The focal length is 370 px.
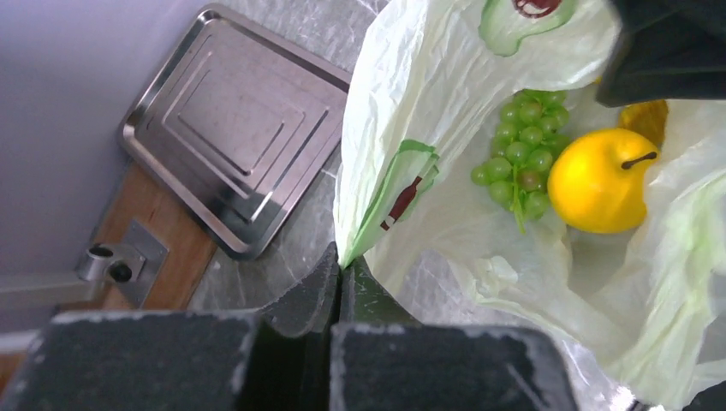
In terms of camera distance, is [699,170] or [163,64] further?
[163,64]

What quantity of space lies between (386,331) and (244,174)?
46.9 centimetres

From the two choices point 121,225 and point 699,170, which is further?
point 121,225

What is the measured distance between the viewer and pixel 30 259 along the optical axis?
0.567 m

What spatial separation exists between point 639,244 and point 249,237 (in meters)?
0.381

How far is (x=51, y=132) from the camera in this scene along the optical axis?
51.0 cm

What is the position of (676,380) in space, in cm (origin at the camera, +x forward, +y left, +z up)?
(18.2, -15.7, -8.6)

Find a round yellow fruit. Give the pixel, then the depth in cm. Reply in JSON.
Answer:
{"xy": [599, 180], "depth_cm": 25.7}

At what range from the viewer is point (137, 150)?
0.554m

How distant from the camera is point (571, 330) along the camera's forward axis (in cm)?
23.5

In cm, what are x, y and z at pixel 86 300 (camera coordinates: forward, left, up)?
(47.8, 36.1, -12.2)

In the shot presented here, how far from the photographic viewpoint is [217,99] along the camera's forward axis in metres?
0.519

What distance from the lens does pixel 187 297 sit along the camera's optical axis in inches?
19.29

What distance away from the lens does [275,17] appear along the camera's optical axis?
0.509 metres

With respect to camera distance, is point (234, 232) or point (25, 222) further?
point (25, 222)

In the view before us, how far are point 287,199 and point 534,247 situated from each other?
0.272m

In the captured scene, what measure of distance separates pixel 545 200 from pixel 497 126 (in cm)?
7.7

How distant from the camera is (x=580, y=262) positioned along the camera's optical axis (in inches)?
11.37
